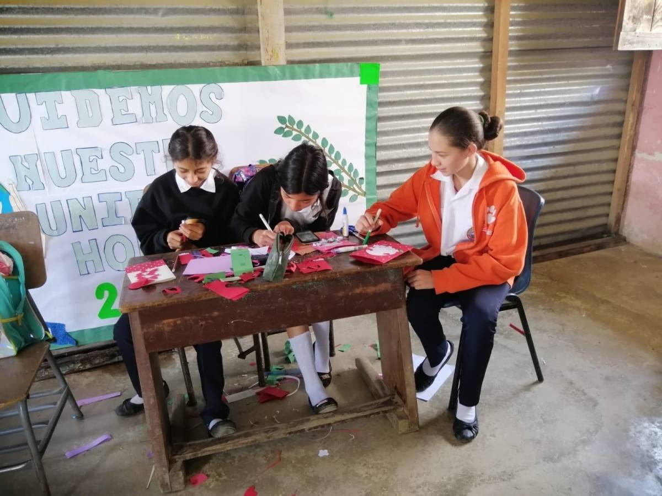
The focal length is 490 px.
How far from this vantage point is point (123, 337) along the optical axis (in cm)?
221

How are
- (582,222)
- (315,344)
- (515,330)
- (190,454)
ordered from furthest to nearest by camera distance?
1. (582,222)
2. (515,330)
3. (315,344)
4. (190,454)

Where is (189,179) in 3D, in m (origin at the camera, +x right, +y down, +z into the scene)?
(-0.68, -0.33, 2.37)

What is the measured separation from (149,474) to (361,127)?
238 centimetres

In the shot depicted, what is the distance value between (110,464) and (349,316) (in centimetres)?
126

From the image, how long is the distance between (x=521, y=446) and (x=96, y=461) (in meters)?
1.90

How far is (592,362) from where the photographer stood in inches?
110

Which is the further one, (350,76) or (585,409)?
(350,76)

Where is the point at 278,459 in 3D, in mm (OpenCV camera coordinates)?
(-232, 933, 2178)

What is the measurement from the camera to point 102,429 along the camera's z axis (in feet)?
7.97

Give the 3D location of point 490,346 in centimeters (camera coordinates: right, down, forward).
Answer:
(69, 43, 215)

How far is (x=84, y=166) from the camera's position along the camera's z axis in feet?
9.22

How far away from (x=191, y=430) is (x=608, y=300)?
9.59 feet

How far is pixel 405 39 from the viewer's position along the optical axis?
340 centimetres

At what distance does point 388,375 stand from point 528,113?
2.62 meters

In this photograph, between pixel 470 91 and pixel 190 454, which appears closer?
pixel 190 454

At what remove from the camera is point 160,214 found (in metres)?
2.51

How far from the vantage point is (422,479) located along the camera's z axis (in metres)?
2.03

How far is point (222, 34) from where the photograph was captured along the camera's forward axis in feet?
9.82

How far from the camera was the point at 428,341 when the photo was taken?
239 centimetres

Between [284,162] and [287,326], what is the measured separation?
76 centimetres

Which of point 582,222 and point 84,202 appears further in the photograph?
point 582,222

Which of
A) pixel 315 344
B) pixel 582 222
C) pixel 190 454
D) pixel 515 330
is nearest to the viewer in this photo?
pixel 190 454
